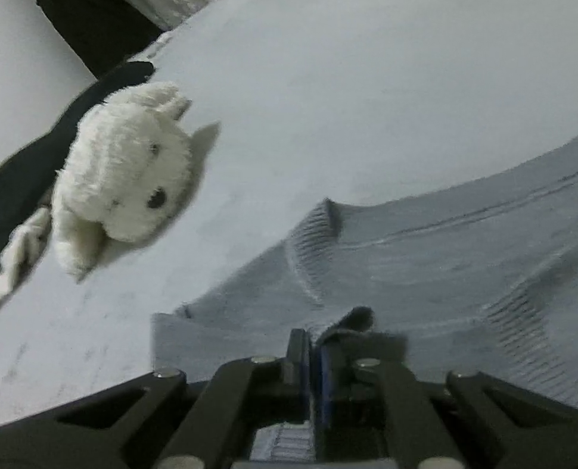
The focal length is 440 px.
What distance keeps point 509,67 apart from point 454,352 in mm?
175

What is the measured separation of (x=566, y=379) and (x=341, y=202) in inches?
6.41

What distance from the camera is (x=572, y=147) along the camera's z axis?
0.548ft

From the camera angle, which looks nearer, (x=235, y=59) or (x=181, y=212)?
(x=181, y=212)

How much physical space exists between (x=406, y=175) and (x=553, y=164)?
3.25 inches

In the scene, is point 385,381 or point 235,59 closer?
point 385,381

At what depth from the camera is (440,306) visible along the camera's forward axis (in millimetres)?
171

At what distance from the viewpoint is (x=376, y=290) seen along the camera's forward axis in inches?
7.75

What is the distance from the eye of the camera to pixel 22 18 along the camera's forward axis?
1768 millimetres

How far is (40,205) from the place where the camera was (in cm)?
75.0

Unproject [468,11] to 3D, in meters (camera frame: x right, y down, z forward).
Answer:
(0.136, -0.173, 0.290)

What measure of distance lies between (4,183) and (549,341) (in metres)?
0.88

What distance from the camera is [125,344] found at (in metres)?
0.32

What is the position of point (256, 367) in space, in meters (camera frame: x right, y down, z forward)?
(-0.007, 0.030, 0.096)

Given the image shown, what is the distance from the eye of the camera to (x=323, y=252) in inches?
9.11

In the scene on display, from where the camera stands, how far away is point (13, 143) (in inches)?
66.42

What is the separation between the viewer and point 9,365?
48.1 cm

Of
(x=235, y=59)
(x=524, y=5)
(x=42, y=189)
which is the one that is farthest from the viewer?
(x=42, y=189)

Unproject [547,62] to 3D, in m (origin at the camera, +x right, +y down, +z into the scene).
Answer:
(0.147, -0.099, 0.207)

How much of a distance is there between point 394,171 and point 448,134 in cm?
3.7

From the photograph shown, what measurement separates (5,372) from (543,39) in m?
0.67

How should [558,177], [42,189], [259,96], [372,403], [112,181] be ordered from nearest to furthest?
[372,403]
[558,177]
[112,181]
[259,96]
[42,189]

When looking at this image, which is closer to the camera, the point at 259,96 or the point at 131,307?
the point at 131,307
